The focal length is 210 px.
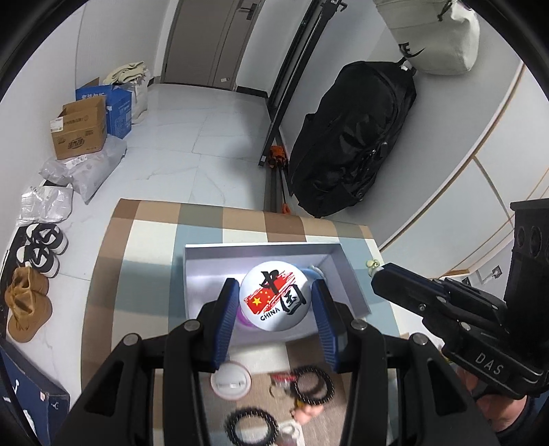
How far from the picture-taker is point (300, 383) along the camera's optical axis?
189mm

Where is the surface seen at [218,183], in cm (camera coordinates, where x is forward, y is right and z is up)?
(96.8, -26.4, 23.9)

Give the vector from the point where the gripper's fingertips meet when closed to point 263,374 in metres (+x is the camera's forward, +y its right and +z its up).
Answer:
(0.056, -0.011, -0.113)

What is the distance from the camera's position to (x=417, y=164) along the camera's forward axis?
377 mm

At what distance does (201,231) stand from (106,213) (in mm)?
699

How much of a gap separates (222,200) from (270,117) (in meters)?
1.221

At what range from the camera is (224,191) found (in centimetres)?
94.9

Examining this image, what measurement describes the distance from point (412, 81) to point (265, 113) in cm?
166.2

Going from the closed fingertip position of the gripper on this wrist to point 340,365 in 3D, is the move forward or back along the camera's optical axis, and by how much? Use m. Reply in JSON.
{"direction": "back", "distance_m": 0.068}

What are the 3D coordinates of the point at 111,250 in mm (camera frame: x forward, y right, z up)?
(204, -202, -21)

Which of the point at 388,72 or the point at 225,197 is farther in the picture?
the point at 225,197

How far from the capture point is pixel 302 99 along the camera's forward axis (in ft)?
3.336

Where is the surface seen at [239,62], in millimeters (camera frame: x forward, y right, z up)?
(1667, -367, 1808)

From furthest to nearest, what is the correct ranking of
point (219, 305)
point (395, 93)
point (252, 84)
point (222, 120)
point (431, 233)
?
point (252, 84)
point (222, 120)
point (431, 233)
point (395, 93)
point (219, 305)

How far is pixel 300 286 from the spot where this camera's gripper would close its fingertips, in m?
0.020

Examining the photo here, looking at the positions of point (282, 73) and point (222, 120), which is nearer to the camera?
point (222, 120)

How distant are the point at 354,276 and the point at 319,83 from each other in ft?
3.319

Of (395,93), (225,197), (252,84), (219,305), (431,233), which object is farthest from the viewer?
(252,84)

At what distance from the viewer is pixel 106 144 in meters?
0.704

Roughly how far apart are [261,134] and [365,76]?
1173 mm

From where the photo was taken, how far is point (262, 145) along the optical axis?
1317 millimetres

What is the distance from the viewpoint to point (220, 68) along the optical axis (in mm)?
1687

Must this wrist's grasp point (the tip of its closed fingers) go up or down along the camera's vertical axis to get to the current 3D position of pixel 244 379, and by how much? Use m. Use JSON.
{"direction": "down", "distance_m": 0.113}

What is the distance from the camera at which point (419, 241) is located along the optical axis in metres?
0.508

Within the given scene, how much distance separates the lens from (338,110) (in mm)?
427

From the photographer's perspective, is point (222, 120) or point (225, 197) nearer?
point (225, 197)

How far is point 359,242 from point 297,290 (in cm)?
28.4
